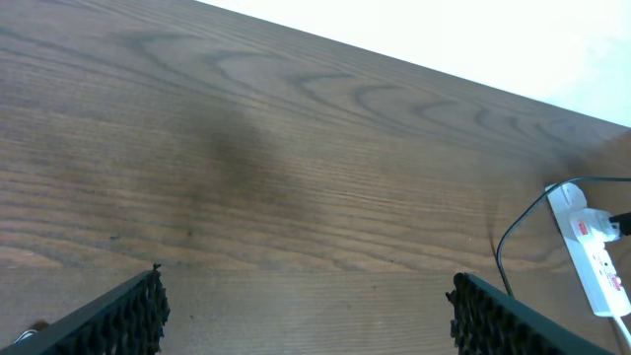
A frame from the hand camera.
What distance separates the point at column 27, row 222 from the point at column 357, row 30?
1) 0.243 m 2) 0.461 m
2
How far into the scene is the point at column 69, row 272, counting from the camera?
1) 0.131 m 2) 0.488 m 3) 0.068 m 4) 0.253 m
4
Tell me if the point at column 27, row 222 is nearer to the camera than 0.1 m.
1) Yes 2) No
2
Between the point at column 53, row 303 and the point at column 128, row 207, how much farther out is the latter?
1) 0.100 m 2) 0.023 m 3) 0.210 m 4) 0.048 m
4
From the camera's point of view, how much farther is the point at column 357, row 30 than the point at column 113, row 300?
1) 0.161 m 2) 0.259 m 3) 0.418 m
3
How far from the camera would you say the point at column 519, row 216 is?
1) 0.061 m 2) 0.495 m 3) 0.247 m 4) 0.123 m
2
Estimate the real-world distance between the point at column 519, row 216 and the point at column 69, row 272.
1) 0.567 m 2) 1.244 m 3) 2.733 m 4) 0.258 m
1
